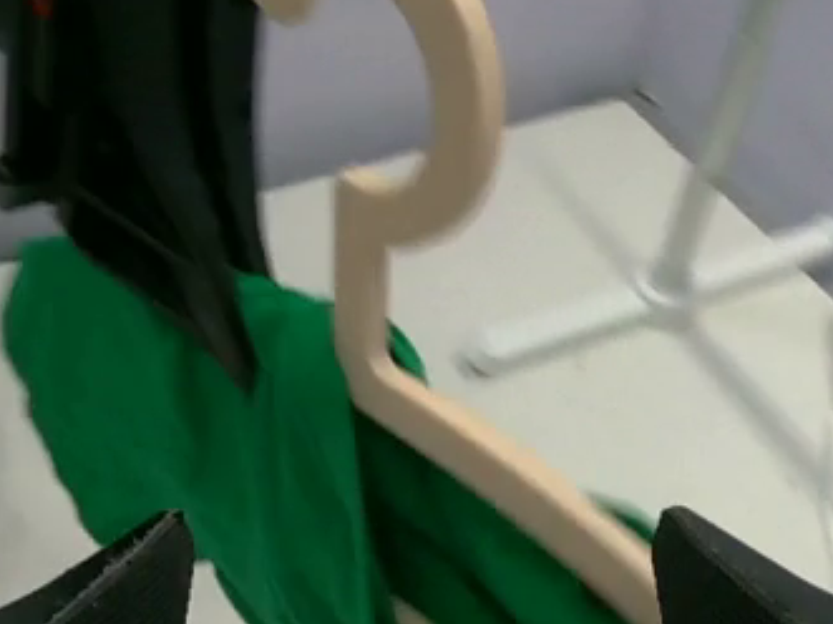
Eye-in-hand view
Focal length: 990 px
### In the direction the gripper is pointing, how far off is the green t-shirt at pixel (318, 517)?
The green t-shirt at pixel (318, 517) is 81 millimeters ahead.

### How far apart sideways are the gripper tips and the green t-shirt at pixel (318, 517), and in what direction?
I'd say 35 millimeters to the left.

